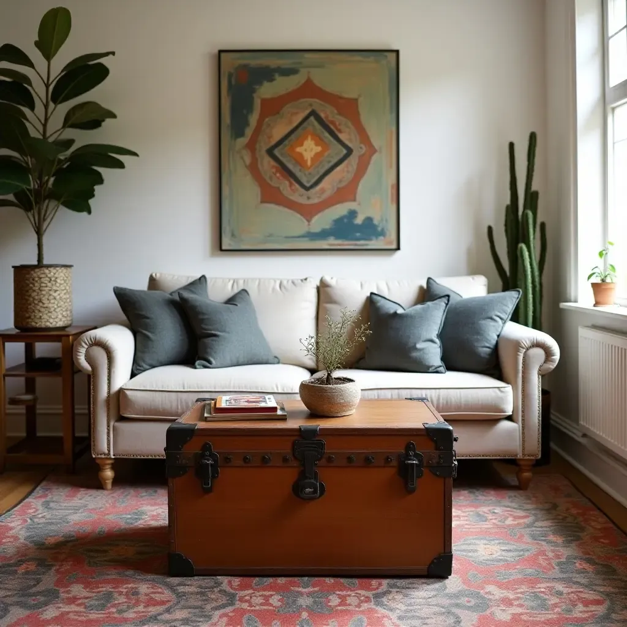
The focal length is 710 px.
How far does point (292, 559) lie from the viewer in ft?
7.63

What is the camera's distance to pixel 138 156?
397cm

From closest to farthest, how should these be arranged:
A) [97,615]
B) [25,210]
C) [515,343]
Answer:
[97,615], [515,343], [25,210]

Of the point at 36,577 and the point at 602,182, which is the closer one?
the point at 36,577

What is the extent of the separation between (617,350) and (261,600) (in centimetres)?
187

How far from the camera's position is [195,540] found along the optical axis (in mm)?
2320

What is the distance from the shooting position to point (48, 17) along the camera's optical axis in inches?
141

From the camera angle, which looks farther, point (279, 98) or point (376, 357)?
point (279, 98)

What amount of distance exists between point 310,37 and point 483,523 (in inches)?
114

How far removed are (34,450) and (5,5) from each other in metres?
2.58

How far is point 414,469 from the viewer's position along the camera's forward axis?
2270 millimetres

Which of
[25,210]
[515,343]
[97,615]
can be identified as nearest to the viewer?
[97,615]

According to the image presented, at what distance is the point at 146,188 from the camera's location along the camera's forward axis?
165 inches

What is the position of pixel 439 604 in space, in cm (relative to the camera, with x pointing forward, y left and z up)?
(213, -38, -87)

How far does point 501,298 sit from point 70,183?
2.32m

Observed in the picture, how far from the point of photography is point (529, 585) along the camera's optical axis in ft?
7.38

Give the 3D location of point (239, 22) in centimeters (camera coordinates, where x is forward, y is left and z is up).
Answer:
(416, 44, 171)

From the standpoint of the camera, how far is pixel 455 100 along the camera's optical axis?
4.18 meters

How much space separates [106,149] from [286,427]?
86.3 inches

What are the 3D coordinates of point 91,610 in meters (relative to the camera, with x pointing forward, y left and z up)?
(2.09, 0.66, -0.88)

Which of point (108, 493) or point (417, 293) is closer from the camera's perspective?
point (108, 493)

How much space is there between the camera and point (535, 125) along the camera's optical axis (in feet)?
13.8

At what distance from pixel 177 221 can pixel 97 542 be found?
2.12 meters
